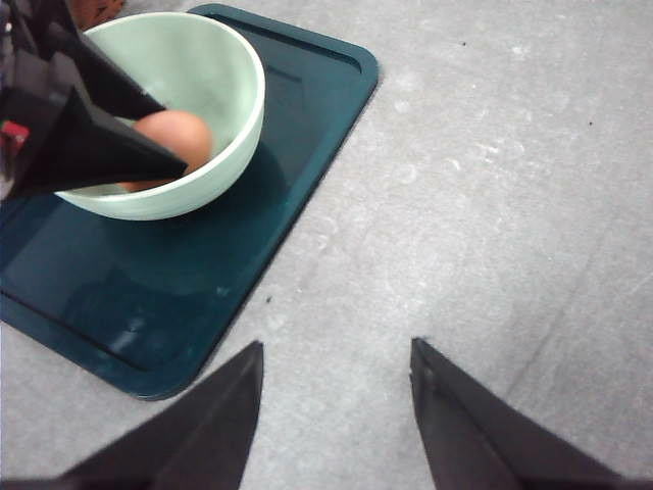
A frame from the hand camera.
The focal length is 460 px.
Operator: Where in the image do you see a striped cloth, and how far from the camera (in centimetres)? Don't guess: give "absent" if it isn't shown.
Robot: absent
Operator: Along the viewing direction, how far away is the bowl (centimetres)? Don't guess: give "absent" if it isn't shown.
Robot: 28.2 cm
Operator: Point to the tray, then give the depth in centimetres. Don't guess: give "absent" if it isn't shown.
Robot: [154, 296], 25.3 cm
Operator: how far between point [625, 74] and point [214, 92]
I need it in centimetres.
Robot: 28.4 cm
